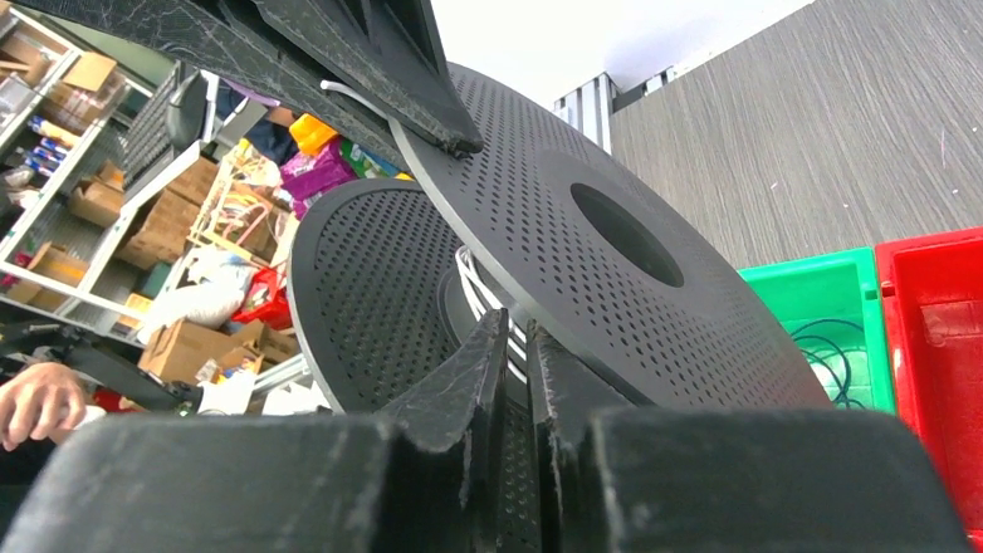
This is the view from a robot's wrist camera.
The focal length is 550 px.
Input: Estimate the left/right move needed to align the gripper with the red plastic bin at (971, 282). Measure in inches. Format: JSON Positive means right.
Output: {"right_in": 11.2}
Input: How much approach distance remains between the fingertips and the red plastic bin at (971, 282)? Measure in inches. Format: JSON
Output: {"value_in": 4.9}
